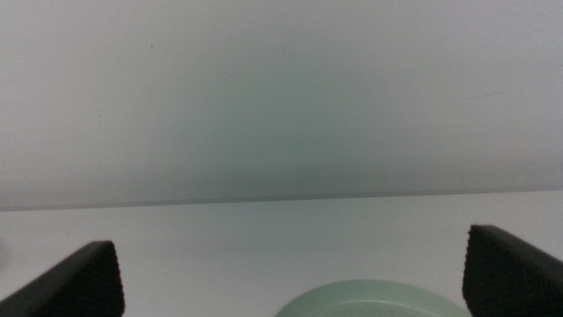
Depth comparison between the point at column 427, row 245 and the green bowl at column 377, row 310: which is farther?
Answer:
The point at column 427, row 245.
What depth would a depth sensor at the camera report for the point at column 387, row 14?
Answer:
About 23.3 inches.
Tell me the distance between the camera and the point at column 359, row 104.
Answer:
About 25.2 inches.
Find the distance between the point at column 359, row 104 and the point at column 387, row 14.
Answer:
About 4.9 inches.
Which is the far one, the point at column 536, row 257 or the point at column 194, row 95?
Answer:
The point at column 194, row 95.
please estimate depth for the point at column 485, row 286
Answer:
About 4.3 inches.
